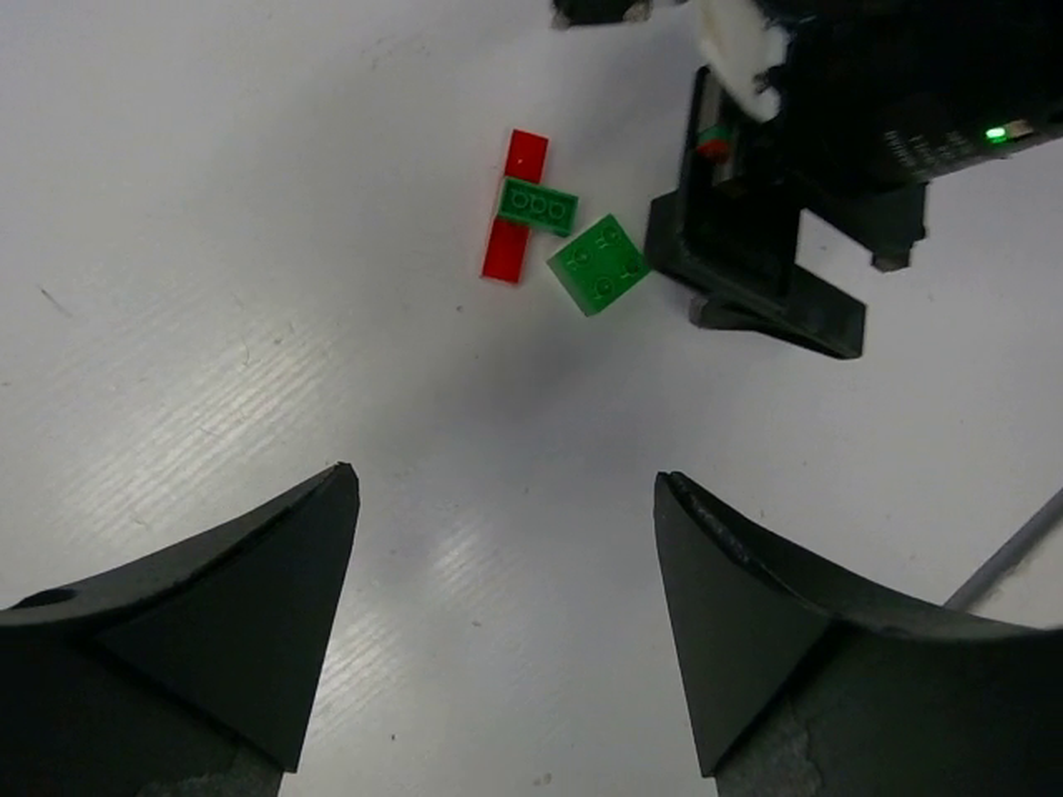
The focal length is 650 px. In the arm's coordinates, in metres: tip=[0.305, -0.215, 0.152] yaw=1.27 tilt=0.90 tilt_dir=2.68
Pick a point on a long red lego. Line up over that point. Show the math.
Long red lego: at (525, 161)
Going straight down, the gripper lands at: (456, 441)
Offset right in the picture ≈ 0.026 m
Offset up in the picture ≈ 0.119 m
Picture right, in the arm's axes = (cos(yaw), sin(yaw)) = (cos(1.27), sin(1.27)) = (0.296, 0.955)
Picture up, in the arm's axes = (-sin(yaw), cos(yaw)) = (-0.955, 0.296)
Move = offset right × picture right + offset up × picture up = 0.026 × (0.296, 0.955) + 0.119 × (-0.955, 0.296) = (-0.106, 0.060) m
New position = tip + move = (0.305, -0.215) + (-0.106, 0.060) = (0.199, -0.155) m
Length of the move = √((-0.106)² + 0.060²) = 0.122 m
Lined up before the move (within 0.02 m)? 0.122 ≥ 0.02, so no
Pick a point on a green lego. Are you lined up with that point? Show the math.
Green lego: at (600, 266)
Going straight down, the gripper lands at: (456, 441)
Offset right in the picture ≈ 0.060 m
Offset up in the picture ≈ 0.077 m
Picture right, in the arm's axes = (cos(yaw), sin(yaw)) = (cos(1.27), sin(1.27)) = (0.296, 0.955)
Picture up, in the arm's axes = (-sin(yaw), cos(yaw)) = (-0.955, 0.296)
Move = offset right × picture right + offset up × picture up = 0.060 × (0.296, 0.955) + 0.077 × (-0.955, 0.296) = (-0.056, 0.080) m
New position = tip + move = (0.305, -0.215) + (-0.056, 0.080) = (0.249, -0.135) m
Length of the move = √((-0.056)² + 0.080²) = 0.098 m
Lined up (within 0.02 m)? 0.098 ≥ 0.02, so no
